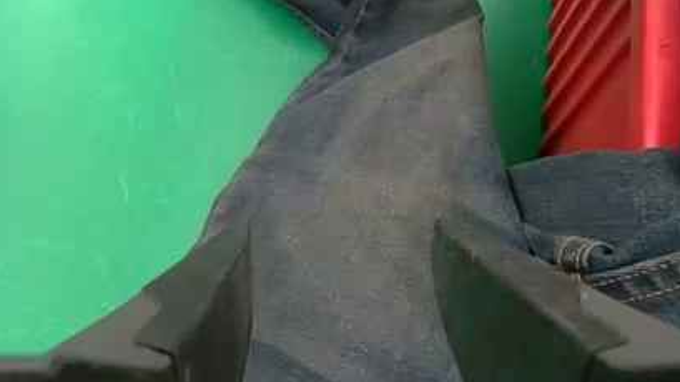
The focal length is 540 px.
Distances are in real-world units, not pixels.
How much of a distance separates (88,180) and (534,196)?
312 millimetres

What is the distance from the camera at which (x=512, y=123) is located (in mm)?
455

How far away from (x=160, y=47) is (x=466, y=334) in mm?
427

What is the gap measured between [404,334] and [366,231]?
0.06 metres

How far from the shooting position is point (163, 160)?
1.338 feet

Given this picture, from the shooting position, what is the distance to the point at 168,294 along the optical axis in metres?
0.07

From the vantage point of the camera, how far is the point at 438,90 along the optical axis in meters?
0.31

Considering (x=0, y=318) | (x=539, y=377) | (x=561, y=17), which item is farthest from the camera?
(x=561, y=17)

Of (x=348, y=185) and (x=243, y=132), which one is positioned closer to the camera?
(x=348, y=185)

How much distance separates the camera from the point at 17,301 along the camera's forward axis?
35.1 cm

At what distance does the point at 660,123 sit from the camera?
0.22 m

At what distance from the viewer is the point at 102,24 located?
1.484 ft

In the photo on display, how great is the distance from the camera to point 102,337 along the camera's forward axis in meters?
0.06

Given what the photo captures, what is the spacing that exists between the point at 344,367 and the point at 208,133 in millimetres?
237

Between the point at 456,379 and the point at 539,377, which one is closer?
the point at 539,377

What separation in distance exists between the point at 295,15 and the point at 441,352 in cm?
34.8

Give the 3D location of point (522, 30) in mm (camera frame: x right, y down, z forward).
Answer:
(166, -148, 504)

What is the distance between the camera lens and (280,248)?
312 millimetres

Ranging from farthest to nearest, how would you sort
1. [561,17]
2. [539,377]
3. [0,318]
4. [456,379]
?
[561,17] > [0,318] > [456,379] > [539,377]

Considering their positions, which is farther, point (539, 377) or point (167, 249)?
point (167, 249)

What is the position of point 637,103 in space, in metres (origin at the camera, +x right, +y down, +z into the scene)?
(0.120, -0.036, 0.229)

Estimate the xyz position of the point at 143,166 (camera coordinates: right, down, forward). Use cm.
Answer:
(-15.2, -1.9, 40.3)

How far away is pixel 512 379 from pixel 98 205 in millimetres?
368
